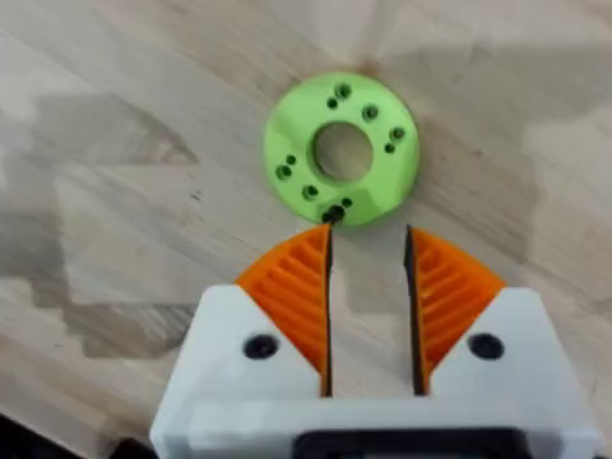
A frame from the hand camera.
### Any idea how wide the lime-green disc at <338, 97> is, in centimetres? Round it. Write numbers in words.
nine centimetres

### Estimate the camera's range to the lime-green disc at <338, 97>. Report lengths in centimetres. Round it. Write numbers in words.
twenty-five centimetres

